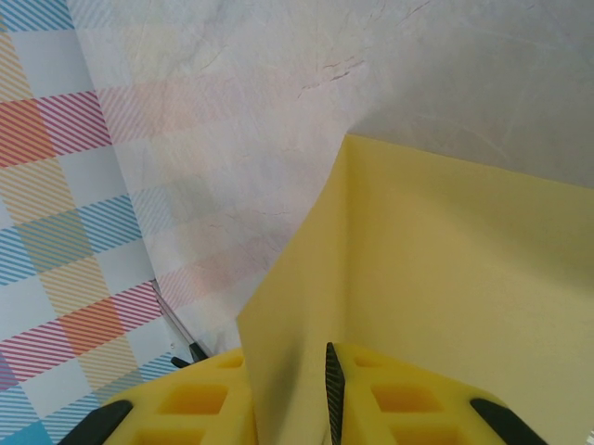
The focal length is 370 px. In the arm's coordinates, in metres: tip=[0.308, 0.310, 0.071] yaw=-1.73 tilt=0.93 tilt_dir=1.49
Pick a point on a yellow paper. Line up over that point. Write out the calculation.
Yellow paper: at (446, 264)
Going straight down, the gripper lands at: (435, 274)
Gap right in the image ≈ 0.003 m
Gap up in the image ≈ 0.006 m
Image right, in the arm's axes = (cos(yaw), sin(yaw)) = (cos(-1.73), sin(-1.73)) = (-0.159, -0.987)
Image up, in the arm's axes = (-sin(yaw), cos(yaw)) = (0.987, -0.159)
Move = gap right × image right + gap up × image up = 0.003 × (-0.159, -0.987) + 0.006 × (0.987, -0.159) = (0.005, -0.004) m
New position = tip + move = (0.308, 0.310) + (0.005, -0.004) = (0.313, 0.306) m
Length of the move = √(0.005² + (-0.004)²) = 0.006 m
Lined up before moving (within 0.02 m)? 0.006 < 0.02, so yes
